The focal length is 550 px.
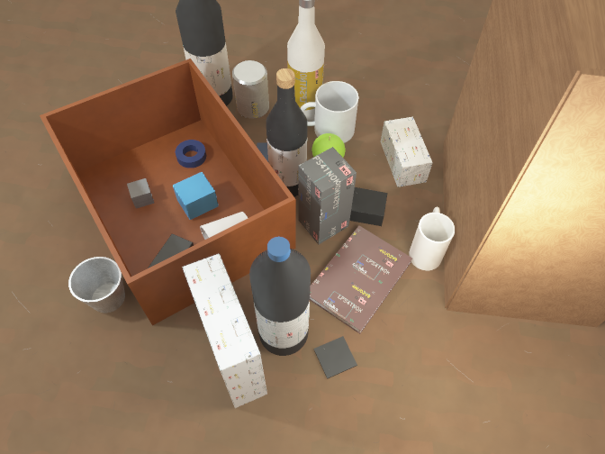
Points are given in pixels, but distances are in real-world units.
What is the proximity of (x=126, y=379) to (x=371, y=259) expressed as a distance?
1.583 ft

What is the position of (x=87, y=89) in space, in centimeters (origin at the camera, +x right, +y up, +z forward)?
(-49.3, 31.6, 130.8)

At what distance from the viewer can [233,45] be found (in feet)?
4.572

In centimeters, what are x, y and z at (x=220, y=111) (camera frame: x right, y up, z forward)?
(-15.8, 22.3, 107.9)

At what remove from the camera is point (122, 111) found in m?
1.122

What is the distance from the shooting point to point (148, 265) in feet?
3.499

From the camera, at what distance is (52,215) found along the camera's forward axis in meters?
1.127

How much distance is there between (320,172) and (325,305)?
0.243 m

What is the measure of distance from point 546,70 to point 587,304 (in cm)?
49.5

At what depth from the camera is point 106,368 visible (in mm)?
966

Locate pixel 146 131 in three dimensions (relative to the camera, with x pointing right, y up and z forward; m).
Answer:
(-0.330, 0.203, 1.196)

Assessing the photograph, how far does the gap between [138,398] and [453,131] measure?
2.567ft

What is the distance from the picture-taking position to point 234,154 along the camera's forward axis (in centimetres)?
113.7

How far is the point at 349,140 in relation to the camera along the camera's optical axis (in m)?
1.237

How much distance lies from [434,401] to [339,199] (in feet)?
1.270

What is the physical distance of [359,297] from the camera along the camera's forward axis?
101.8 cm

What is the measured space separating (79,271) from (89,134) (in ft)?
0.966

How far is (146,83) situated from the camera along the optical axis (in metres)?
1.101
